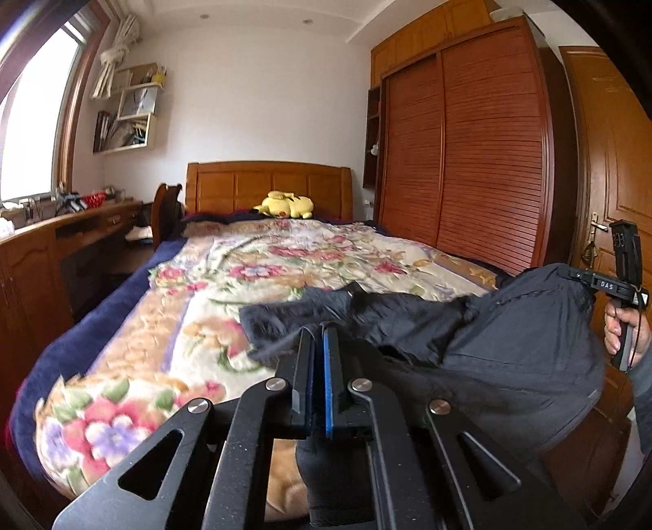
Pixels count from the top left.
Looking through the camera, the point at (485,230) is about 40.1 inches away.
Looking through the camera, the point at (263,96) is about 67.4 inches away.
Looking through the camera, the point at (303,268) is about 37.2 inches away.
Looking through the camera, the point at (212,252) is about 41.7 inches away.
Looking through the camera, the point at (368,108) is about 78.5 inches away.
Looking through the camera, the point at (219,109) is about 64.4 inches away.
